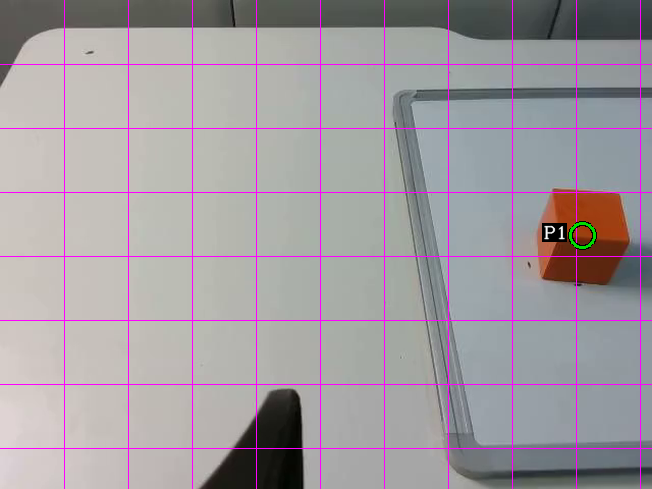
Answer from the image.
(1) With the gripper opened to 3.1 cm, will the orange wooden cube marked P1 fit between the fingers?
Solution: No.
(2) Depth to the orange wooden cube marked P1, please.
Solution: 43.5 cm.
